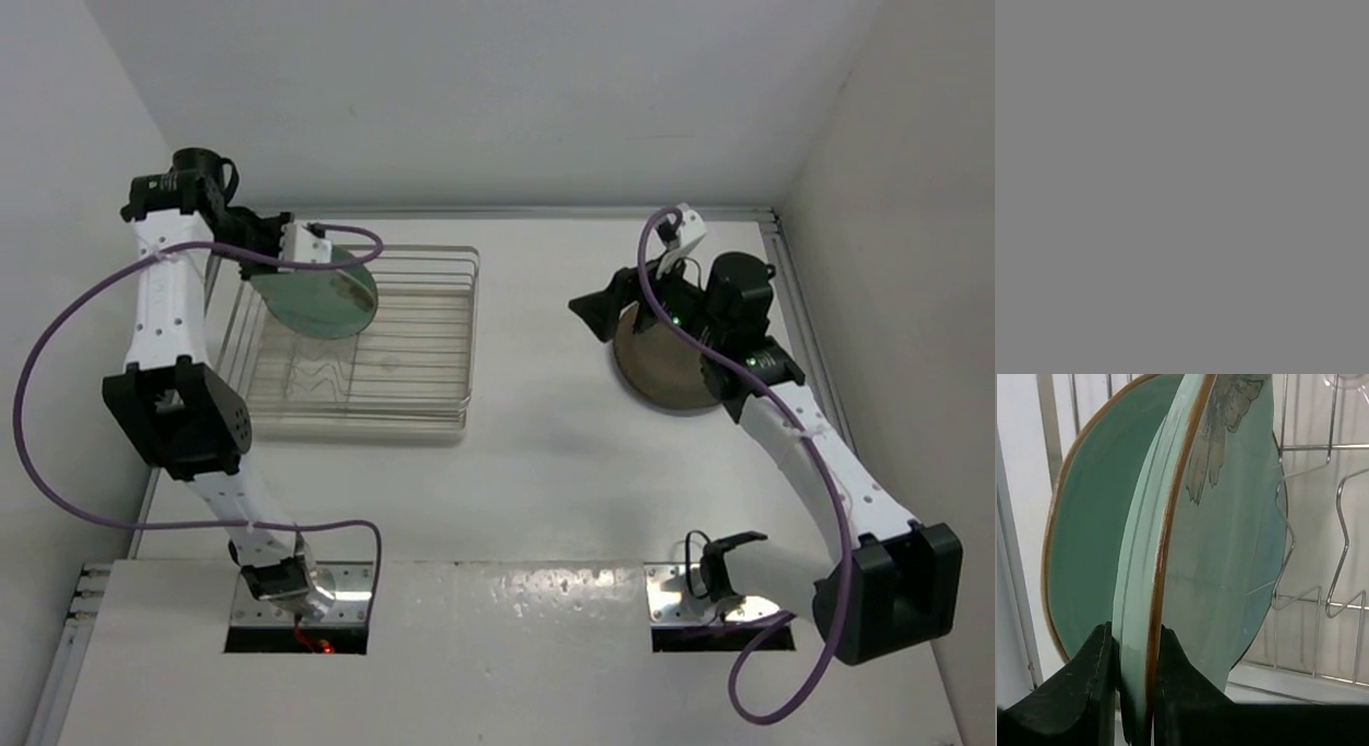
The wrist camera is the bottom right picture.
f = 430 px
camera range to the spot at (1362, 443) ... 12.1 in
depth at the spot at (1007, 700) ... 23.0 in
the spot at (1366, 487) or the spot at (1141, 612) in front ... the spot at (1141, 612)
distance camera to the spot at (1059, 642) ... 7.7 in
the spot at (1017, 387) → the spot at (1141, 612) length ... 16.4 in
